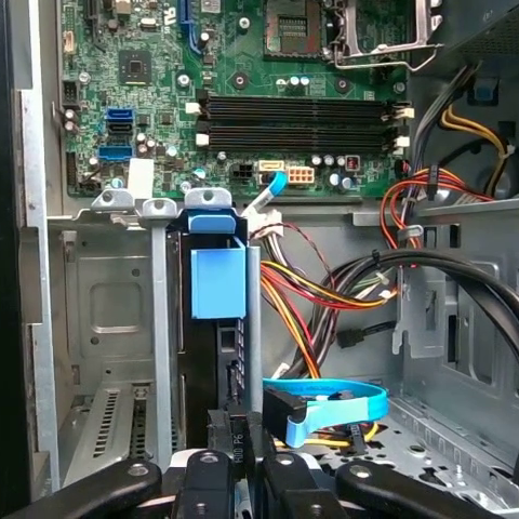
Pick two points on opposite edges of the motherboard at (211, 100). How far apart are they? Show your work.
Real size ≈ 24.0 cm
Endpoints: (62, 100), (403, 100)
Size in pixels = 403 − 62 = 341 px
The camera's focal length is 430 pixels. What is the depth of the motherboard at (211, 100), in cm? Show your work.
Distance from the camera = focal length × real size ÷ size in pixels = 430 × 24.0 ÷ 341 = 30.3 cm
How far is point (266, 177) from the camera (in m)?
0.294
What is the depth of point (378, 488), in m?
0.095
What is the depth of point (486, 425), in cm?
24.7
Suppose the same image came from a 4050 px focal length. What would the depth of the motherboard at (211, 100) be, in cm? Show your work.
Distance from the camera = focal length × real size ÷ size in pixels = 4050 × 24.0 ÷ 341 = 285.0 cm
